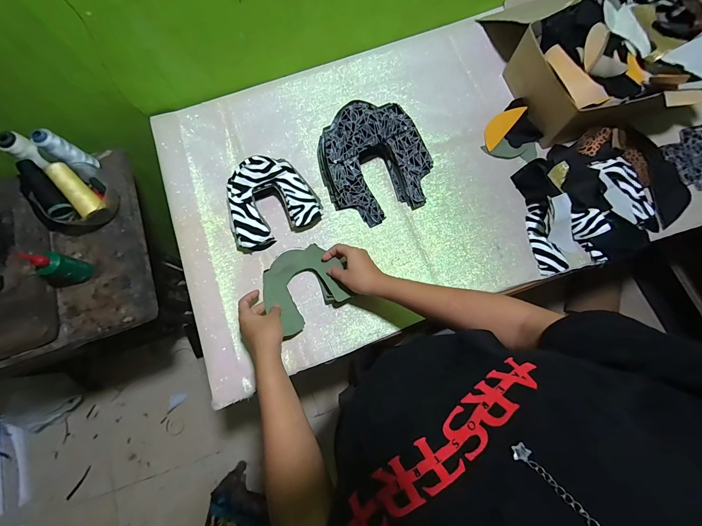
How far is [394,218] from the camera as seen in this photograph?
606mm

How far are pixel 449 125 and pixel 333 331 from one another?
0.482 meters

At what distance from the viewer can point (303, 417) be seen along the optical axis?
398 mm

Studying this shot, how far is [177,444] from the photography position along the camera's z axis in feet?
3.980

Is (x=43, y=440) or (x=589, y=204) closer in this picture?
(x=589, y=204)

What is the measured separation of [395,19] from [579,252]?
608 mm

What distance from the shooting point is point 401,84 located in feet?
2.218

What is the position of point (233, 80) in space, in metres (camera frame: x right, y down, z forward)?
(-0.251, -0.388, 0.663)

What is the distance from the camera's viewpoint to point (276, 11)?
22.12 inches

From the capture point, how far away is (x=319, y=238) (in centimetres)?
60.4

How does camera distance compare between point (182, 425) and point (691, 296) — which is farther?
point (182, 425)

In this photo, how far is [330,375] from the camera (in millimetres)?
1333

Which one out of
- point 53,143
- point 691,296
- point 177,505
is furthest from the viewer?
point 177,505

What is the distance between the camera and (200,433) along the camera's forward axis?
47.69 inches

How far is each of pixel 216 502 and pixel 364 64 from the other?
1.208 metres

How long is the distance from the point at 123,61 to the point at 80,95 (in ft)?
0.365

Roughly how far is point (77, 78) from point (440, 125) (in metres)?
0.680

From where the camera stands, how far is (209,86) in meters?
0.657

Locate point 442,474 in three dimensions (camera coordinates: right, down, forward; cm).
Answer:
(5.5, 12.8, 18.8)

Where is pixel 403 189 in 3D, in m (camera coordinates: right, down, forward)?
(0.102, -0.141, 0.600)

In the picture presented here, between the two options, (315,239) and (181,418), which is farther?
(181,418)

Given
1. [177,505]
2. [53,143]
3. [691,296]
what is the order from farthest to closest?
1. [177,505]
2. [691,296]
3. [53,143]

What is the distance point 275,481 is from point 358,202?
45.2 centimetres
